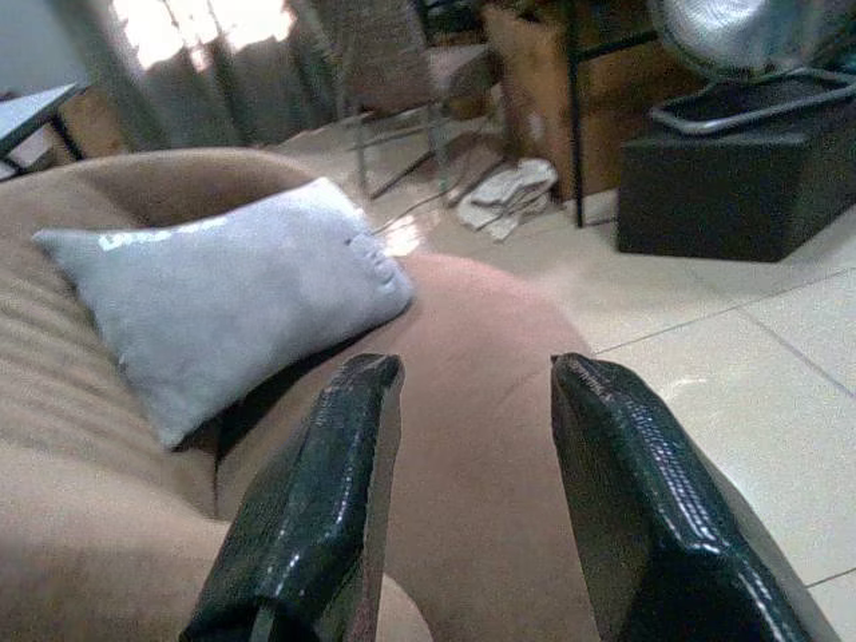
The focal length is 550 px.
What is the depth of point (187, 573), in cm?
32.4
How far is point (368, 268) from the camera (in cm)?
73.1
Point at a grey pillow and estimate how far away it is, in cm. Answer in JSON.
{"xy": [203, 306], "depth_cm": 61.9}
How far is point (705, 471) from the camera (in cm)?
6.2
